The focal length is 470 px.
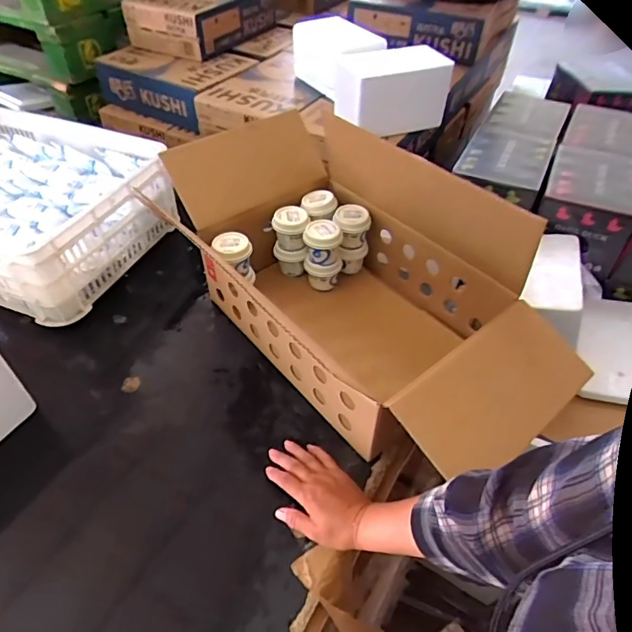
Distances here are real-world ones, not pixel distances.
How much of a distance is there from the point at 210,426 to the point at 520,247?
529mm

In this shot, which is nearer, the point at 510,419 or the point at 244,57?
the point at 510,419

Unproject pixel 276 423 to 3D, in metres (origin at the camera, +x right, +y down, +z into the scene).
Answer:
(-0.062, 0.169, 0.736)

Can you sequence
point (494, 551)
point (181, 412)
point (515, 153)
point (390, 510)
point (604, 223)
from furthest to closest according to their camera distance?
point (515, 153) > point (604, 223) > point (181, 412) > point (390, 510) > point (494, 551)

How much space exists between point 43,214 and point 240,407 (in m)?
0.59

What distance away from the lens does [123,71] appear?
1.26 metres

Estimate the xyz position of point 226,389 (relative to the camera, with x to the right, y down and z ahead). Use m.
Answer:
(-0.146, 0.120, 0.764)

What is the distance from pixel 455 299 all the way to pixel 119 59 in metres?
1.15

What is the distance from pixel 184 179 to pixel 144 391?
40.4 cm

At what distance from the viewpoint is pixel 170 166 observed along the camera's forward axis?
85.2 cm

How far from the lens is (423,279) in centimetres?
87.2

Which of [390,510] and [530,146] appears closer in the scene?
[390,510]

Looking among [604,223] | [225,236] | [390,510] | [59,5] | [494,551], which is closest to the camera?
[494,551]

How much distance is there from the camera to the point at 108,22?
4.570ft

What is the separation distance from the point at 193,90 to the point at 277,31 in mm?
489

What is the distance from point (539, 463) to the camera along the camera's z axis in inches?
16.54

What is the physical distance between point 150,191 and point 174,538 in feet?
2.25

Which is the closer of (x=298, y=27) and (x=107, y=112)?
(x=298, y=27)

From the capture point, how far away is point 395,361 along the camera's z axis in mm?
786

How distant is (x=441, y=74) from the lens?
0.98 meters

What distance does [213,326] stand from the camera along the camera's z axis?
0.87 m

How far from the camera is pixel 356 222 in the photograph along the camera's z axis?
87.1 centimetres

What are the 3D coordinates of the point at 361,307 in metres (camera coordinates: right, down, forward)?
(0.084, -0.015, 0.869)
